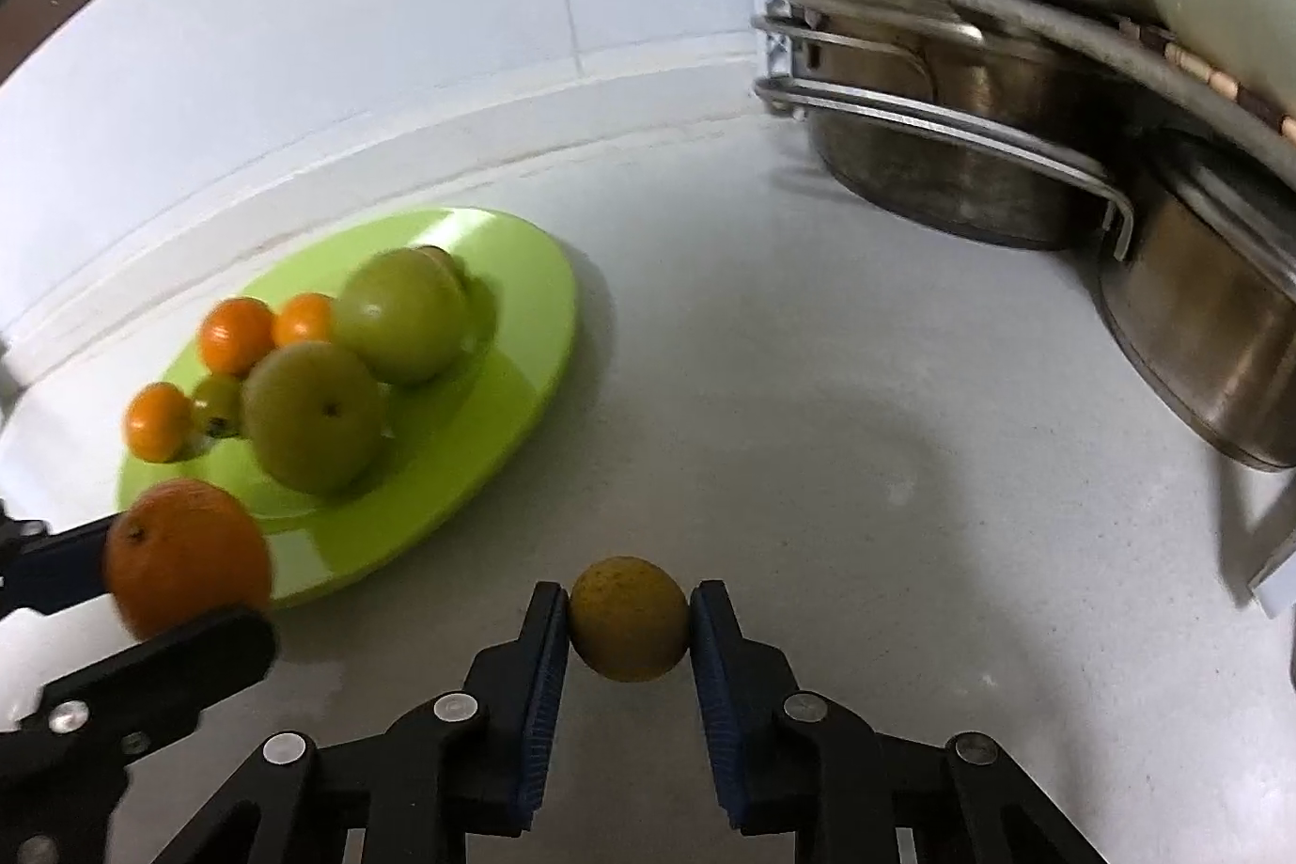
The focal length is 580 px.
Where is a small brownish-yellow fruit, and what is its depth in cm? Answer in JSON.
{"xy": [628, 611], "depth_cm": 11.0}
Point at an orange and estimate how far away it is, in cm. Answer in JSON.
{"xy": [236, 340], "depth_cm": 20.8}
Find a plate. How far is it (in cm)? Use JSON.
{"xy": [456, 429], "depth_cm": 18.0}
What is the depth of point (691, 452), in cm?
18.0
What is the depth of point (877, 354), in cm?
19.7
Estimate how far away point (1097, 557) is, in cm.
13.3
